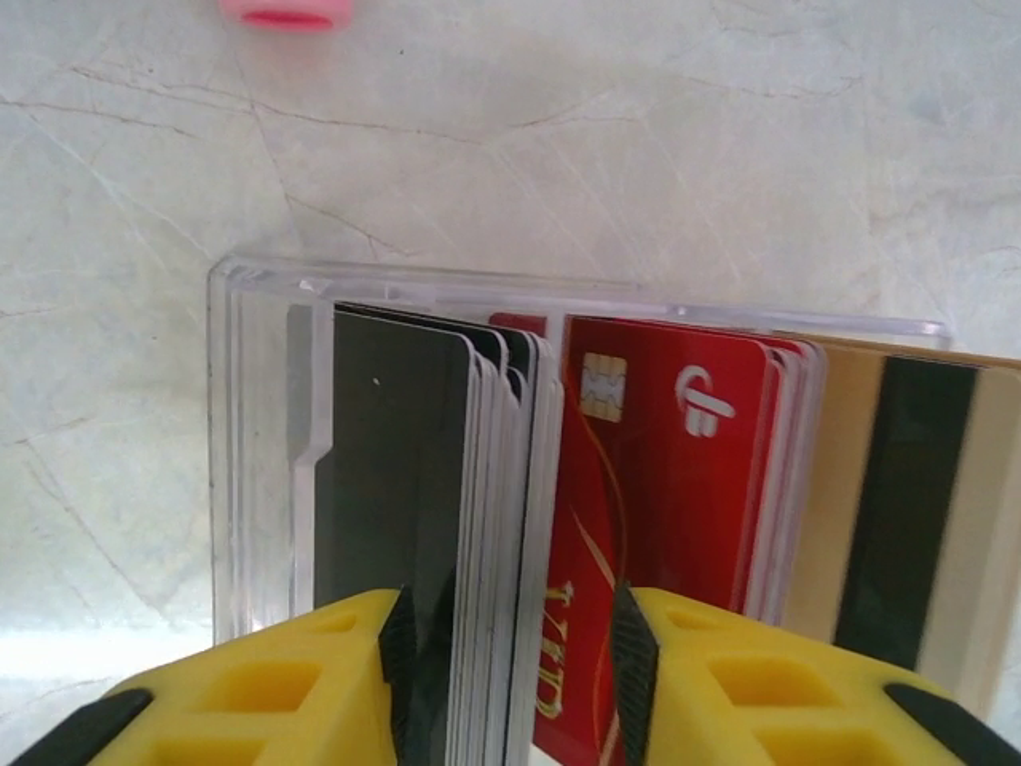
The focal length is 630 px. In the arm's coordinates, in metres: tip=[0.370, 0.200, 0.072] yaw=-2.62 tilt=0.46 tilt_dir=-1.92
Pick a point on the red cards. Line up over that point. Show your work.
Red cards: pixel (686, 479)
Spot straight below the gripper: (510, 617)
Offset right in the image ≈ 0.028 m
Offset up in the image ≈ 0.020 m
Image right, in the arm's axes = (cos(yaw), sin(yaw)) = (cos(-2.62), sin(-2.62)) = (-0.867, -0.498)
Image up, in the arm's axes = (-sin(yaw), cos(yaw)) = (0.498, -0.867)
Move = offset right × image right + offset up × image up = 0.028 × (-0.867, -0.498) + 0.020 × (0.498, -0.867) = (-0.014, -0.031) m
Goal = tip + move = (0.370, 0.200) + (-0.014, -0.031) = (0.356, 0.169) m
Length of the move = √((-0.014)² + (-0.031)²) = 0.034 m
Lined up before the move (within 0.02 m)? 0.034 ≥ 0.02, so no
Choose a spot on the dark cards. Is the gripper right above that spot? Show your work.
Dark cards: pixel (401, 479)
Spot straight below the gripper: (510, 617)
Offset right in the image ≈ -0.013 m
Offset up in the image ≈ 0.020 m
Image right, in the arm's axes = (cos(yaw), sin(yaw)) = (cos(-2.62), sin(-2.62)) = (-0.867, -0.498)
Image up, in the arm's axes = (-sin(yaw), cos(yaw)) = (0.498, -0.867)
Move = offset right × image right + offset up × image up = -0.013 × (-0.867, -0.498) + 0.020 × (0.498, -0.867) = (0.021, -0.011) m
Goal = tip + move = (0.370, 0.200) + (0.021, -0.011) = (0.391, 0.189) m
Length of the move = √(0.021² + (-0.011)²) = 0.024 m
Lined up (within 0.02 m)? 0.024 ≥ 0.02, so no
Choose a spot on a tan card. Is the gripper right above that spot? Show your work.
Tan card: pixel (846, 509)
Spot straight below the gripper: (510, 617)
Offset right in the image ≈ 0.051 m
Offset up in the image ≈ 0.015 m
Image right, in the arm's axes = (cos(yaw), sin(yaw)) = (cos(-2.62), sin(-2.62)) = (-0.867, -0.498)
Image up, in the arm's axes = (-sin(yaw), cos(yaw)) = (0.498, -0.867)
Move = offset right × image right + offset up × image up = 0.051 × (-0.867, -0.498) + 0.015 × (0.498, -0.867) = (-0.037, -0.038) m
Goal = tip + move = (0.370, 0.200) + (-0.037, -0.038) = (0.333, 0.162) m
Length of the move = √((-0.037)² + (-0.038)²) = 0.053 m
Lined up (within 0.02 m)? 0.053 ≥ 0.02, so no
